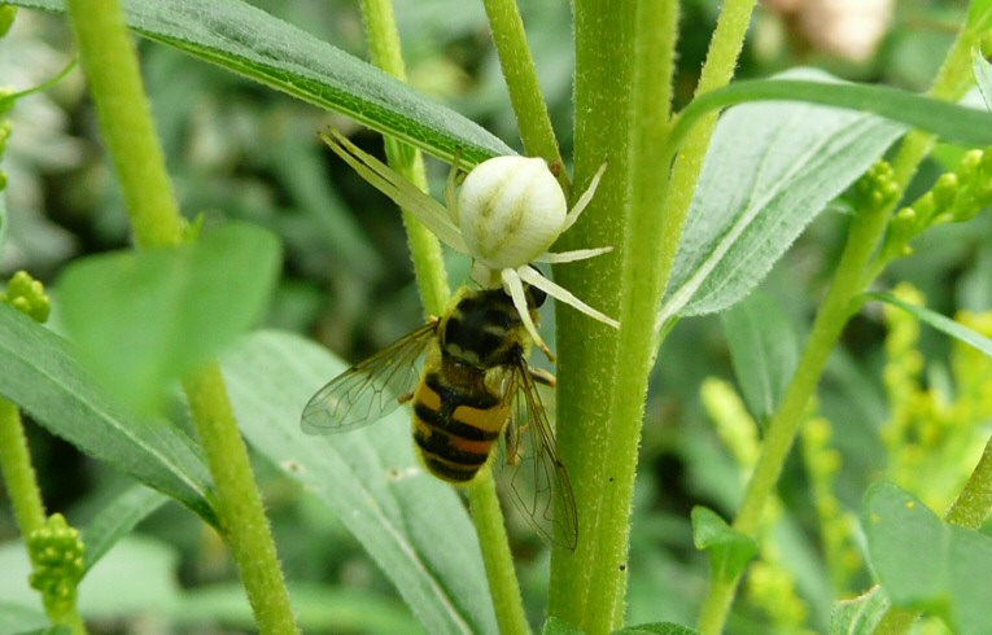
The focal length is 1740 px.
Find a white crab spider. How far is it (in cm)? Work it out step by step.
Pixel: (494, 222)
Endpoints: (323, 136), (619, 323)
Span in the image = sqrt((619 - 323)^2 + (323 - 136)^2) = 350 px
True span ≈ 1.9 cm
Distance from the camera = focal length * true span / span in the image = 1740 * 1.9 / 350 = 9.4 cm
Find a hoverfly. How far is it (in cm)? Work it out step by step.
Pixel: (464, 403)
Endpoints: (381, 351), (573, 496)
Span in the image = sqrt((573 - 381)^2 + (496 - 351)^2) = 241 px
True span ≈ 1.6 cm
Distance from the camera = focal length * true span / span in the image = 1740 * 1.6 / 241 = 11.6 cm
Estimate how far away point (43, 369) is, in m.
0.092
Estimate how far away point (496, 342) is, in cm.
11.3
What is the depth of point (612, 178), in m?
0.091
